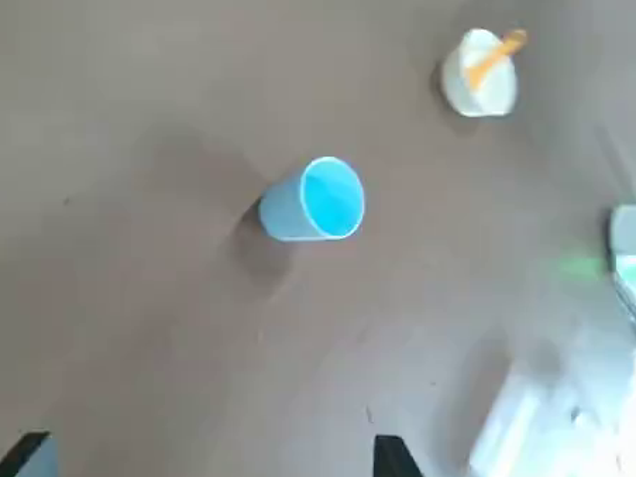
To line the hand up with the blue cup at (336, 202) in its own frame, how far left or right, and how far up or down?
You'd move 9.0 cm right and 6.4 cm up.

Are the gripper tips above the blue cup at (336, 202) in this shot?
No.

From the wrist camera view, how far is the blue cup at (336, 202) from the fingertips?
41.2 cm from the fingertips.

